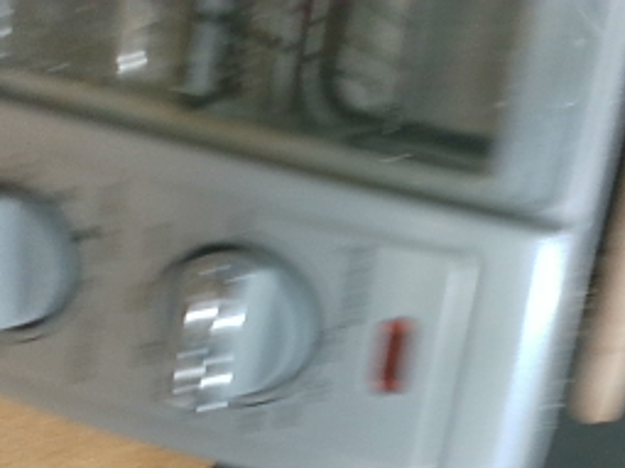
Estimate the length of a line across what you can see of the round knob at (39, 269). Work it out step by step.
Actual span ~ 3.0 cm
Endpoints: (39, 199), (39, 322)
Apparent span = 322 - 199 = 123 px
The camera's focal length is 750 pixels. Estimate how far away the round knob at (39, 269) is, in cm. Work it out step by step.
Distance from the camera = focal length * actual span / apparent span = 750 * 3.0 / 123 = 18.3 cm
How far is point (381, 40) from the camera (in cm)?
18.4
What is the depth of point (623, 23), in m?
0.176
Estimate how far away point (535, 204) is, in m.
0.180
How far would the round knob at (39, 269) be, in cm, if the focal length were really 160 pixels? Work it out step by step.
Distance from the camera = focal length * actual span / apparent span = 160 * 3.0 / 123 = 3.9 cm
